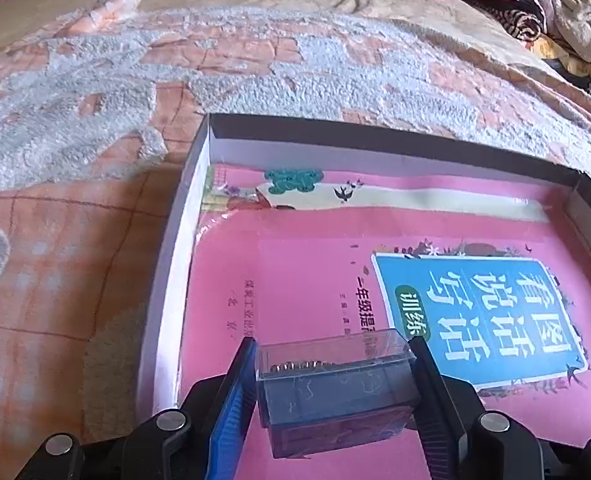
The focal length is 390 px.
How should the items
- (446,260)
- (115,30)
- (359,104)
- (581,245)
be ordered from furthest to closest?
(115,30), (359,104), (581,245), (446,260)

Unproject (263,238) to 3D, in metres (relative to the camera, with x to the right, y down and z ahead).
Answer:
(-0.017, -0.001, 0.206)

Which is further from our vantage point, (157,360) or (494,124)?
(494,124)

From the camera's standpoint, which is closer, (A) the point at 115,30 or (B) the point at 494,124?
(B) the point at 494,124

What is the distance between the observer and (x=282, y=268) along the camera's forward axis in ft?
0.63

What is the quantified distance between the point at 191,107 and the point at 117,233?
14.2 centimetres

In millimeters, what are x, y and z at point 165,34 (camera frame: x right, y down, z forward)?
(-169, -258, 422)

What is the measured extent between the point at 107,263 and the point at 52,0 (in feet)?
3.07

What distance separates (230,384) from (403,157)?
0.678ft

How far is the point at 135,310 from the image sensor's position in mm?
165

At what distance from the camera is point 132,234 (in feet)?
0.64

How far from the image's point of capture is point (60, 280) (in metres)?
0.17

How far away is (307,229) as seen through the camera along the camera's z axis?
21.5 centimetres

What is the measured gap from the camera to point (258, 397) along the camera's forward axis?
94mm

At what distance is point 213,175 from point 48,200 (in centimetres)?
10.4

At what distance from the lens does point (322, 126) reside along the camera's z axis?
236mm

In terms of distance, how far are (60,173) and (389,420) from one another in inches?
9.43

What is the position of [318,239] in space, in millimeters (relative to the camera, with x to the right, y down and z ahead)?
(13, 0, 210)

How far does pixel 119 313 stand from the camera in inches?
6.41

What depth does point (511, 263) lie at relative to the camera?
215mm

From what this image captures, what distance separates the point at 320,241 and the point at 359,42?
15.93 inches

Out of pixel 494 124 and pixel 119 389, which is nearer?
pixel 119 389

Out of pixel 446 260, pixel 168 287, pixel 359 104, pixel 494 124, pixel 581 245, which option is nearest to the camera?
pixel 168 287
